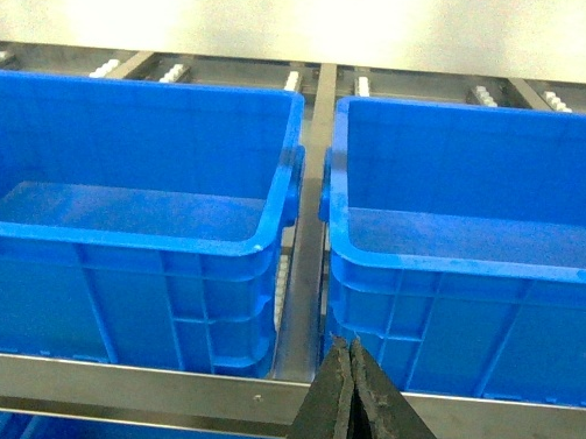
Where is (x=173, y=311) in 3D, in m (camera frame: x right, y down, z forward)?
(-0.095, 0.073, 0.368)

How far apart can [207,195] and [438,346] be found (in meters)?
0.41

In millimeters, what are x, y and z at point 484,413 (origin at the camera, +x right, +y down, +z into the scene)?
(169, 173, 400)

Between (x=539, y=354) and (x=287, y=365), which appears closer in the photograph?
(x=539, y=354)

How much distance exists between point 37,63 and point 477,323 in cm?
128.8

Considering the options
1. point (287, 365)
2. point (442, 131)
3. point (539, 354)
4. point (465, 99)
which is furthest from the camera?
point (465, 99)

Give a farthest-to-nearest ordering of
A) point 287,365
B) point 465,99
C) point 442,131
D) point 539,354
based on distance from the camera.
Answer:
point 465,99 → point 442,131 → point 287,365 → point 539,354

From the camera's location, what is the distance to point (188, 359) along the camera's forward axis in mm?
403

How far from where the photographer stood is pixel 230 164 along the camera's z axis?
638mm

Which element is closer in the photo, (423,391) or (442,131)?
(423,391)

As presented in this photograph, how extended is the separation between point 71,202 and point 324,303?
0.39 meters

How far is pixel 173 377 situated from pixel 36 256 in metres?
0.15

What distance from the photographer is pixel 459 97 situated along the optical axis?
115.6cm

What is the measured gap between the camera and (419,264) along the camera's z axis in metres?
0.32

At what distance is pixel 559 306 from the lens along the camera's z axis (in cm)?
33.1

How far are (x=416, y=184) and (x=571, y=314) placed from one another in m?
0.32

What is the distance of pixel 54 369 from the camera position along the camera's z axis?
41.8 centimetres

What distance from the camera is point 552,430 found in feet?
1.33

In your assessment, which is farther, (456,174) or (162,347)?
(456,174)

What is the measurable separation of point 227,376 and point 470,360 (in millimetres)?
205

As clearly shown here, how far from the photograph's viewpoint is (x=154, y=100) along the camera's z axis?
59.8 centimetres

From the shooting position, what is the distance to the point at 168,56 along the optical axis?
1210 mm

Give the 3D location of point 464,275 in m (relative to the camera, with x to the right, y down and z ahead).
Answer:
(0.116, 0.038, 0.314)
